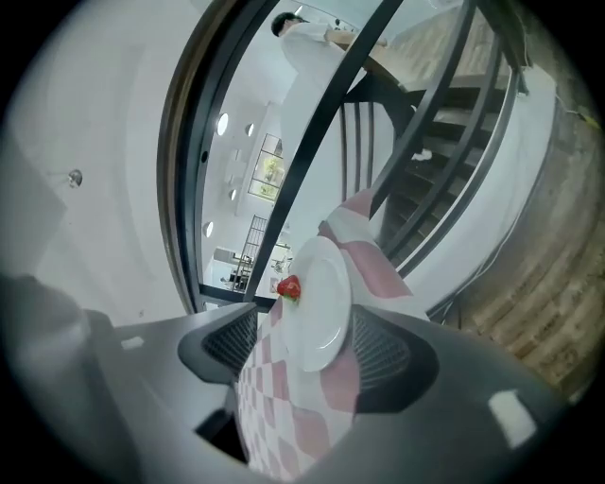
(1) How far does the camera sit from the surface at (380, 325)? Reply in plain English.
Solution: The distance between the lens and the surface at (380, 325) is 0.064 m.
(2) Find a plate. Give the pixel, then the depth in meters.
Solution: (319, 302), 0.137 m
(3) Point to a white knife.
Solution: I don't see any white knife in this image.
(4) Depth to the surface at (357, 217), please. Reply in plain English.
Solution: The distance from the camera to the surface at (357, 217) is 0.151 m.
